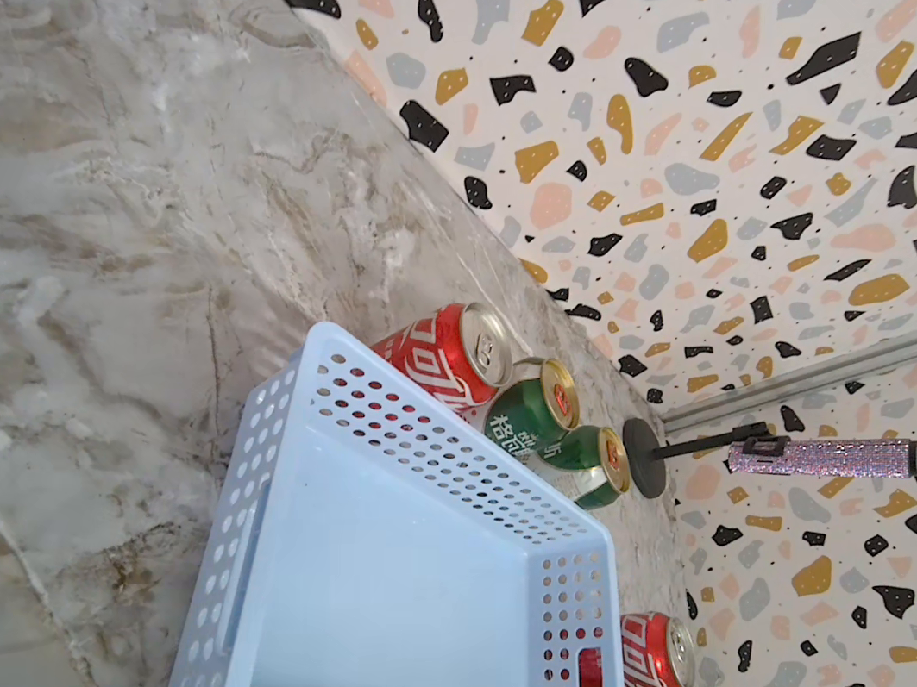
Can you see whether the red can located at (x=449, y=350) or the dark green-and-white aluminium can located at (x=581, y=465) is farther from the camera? The dark green-and-white aluminium can
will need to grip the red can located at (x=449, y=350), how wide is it 0.064 meters
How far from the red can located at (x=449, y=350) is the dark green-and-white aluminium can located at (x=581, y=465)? 0.166 meters
